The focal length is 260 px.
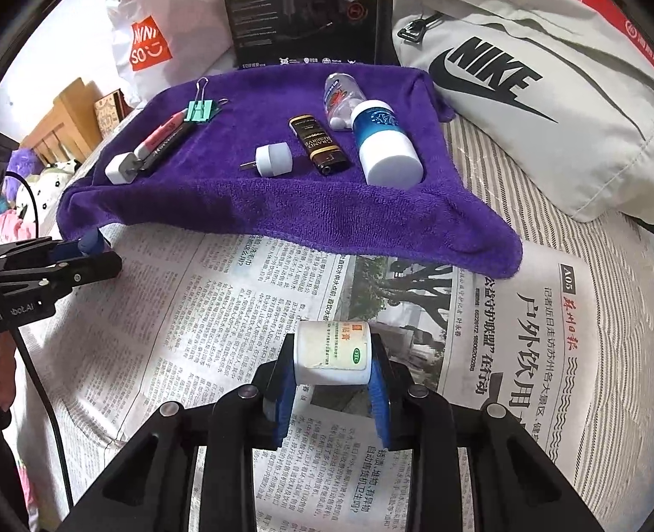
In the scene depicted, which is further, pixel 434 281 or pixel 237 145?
pixel 237 145

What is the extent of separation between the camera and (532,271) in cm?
13.0

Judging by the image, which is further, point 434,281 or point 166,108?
point 166,108

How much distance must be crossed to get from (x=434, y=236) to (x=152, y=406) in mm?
186

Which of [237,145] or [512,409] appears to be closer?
[512,409]

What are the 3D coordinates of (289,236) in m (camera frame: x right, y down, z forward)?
(-0.022, -0.017, 0.154)

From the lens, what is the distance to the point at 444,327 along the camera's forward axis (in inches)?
4.93

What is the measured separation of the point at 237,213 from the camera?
147mm

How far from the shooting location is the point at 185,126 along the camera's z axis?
0.726 feet

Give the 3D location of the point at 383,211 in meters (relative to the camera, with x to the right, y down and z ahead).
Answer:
(0.028, -0.027, 0.127)

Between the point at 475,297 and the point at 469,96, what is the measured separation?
199 millimetres

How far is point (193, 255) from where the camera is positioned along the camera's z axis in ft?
0.517

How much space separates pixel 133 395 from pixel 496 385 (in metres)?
0.208

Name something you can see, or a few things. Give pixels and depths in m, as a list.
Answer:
- white jar (332,352): 0.100 m
- purple towel (285,207): 0.138 m

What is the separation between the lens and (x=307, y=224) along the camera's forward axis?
143mm

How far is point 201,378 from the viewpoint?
12.0 centimetres

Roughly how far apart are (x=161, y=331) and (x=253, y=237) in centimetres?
8.4

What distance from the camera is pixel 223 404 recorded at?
68 mm
